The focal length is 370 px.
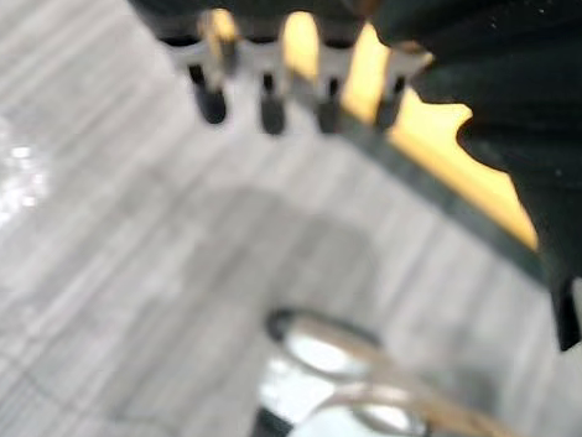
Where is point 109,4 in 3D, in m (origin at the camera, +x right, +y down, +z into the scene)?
(-0.309, -0.365, 0.619)

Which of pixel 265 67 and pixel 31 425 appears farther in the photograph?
pixel 31 425

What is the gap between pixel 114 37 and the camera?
607 millimetres

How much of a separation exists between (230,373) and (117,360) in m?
0.15

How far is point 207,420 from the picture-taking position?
0.50 metres

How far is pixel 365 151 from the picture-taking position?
2.075 ft

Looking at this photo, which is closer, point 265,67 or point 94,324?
point 265,67

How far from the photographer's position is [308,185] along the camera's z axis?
0.60 meters

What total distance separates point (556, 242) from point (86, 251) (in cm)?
55.3

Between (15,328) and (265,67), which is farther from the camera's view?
(15,328)

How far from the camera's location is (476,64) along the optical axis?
74 millimetres

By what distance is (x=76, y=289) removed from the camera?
509 mm

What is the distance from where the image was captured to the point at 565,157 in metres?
0.08

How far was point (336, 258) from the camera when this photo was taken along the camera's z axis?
0.58 m

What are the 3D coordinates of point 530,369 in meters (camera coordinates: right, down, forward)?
(0.375, 0.236, 0.601)

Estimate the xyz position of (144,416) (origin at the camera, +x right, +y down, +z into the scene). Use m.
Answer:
(-0.190, 0.256, 0.491)

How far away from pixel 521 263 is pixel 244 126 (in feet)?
1.70

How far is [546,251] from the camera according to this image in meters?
0.11

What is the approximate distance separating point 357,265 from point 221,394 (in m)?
0.27

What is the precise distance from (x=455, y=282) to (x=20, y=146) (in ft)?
2.28

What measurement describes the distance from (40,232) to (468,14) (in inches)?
23.29
